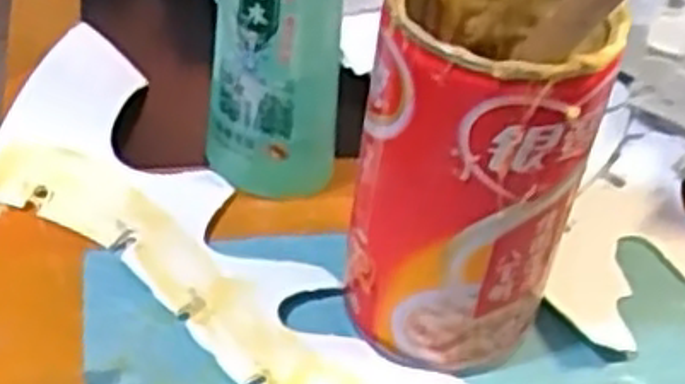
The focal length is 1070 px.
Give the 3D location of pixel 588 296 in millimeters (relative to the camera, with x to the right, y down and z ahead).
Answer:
(81, 34, 355)

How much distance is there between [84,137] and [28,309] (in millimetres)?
77

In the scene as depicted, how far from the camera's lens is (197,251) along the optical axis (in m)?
0.362

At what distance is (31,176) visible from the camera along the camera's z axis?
14.97 inches

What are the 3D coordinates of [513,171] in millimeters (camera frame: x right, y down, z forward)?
(44, -5, 278)

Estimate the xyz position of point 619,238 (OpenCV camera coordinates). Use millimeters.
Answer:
(99, 16, 383)

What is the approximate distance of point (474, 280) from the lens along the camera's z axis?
1.003 feet

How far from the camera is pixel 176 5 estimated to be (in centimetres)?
48.2

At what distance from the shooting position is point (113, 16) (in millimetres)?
469

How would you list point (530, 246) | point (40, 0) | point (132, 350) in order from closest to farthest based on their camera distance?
point (530, 246)
point (132, 350)
point (40, 0)

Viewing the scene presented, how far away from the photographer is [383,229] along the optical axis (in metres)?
0.315

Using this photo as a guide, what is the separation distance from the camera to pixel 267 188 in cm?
39.9

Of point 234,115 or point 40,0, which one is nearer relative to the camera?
point 234,115

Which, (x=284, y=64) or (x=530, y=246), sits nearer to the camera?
(x=530, y=246)

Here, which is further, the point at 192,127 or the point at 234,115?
the point at 192,127

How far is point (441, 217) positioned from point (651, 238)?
12.2cm

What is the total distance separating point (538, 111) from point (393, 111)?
4.0 cm

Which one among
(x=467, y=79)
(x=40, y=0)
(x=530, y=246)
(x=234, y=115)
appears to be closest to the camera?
(x=467, y=79)

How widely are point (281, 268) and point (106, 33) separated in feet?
0.496

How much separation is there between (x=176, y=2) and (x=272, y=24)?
0.155 metres

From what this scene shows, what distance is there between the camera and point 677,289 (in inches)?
14.56

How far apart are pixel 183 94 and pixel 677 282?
221 millimetres

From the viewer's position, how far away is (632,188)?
1.291 ft
